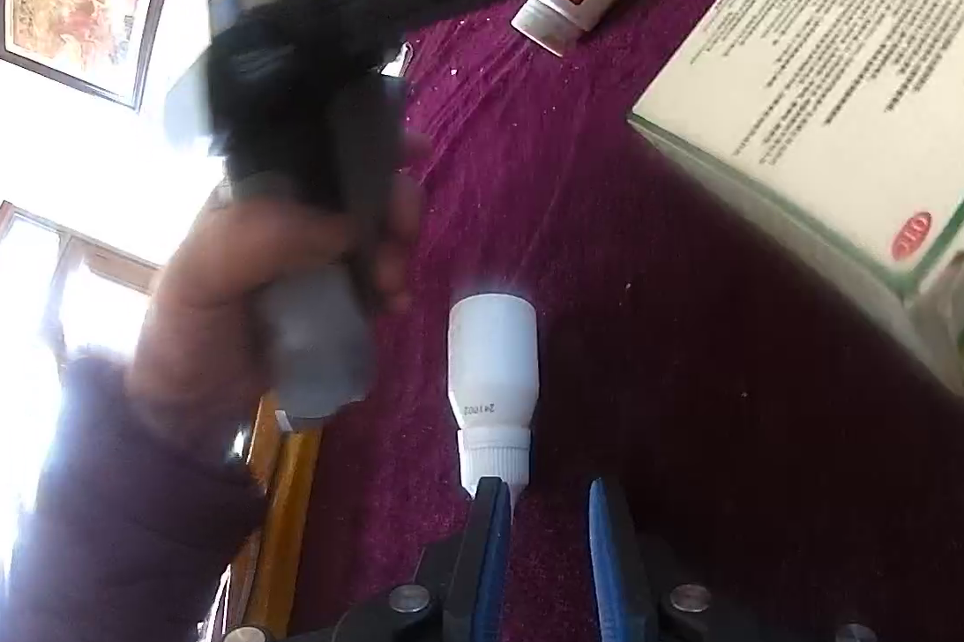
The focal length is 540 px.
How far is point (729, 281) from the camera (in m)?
0.120
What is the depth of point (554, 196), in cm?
19.3
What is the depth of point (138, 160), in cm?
203.0
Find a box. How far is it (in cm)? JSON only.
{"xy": [950, 25], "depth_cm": 4.9}
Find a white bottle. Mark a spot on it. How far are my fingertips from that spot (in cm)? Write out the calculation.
Where the fingertips would meet: at (552, 510), depth ≈ 12.9 cm
White bottle: at (494, 379), depth ≈ 12.7 cm
Ahead = object depth - fingertip depth = 12.7 - 12.9 = -0.2 cm
Right of the fingertips ≈ -1.4 cm
Down from the fingertips ≈ -3.2 cm
Distance = √(ahead² + right² + down²) = √((-0.2)² + (-1.4)² + (-3.2)²) = 3.5 cm
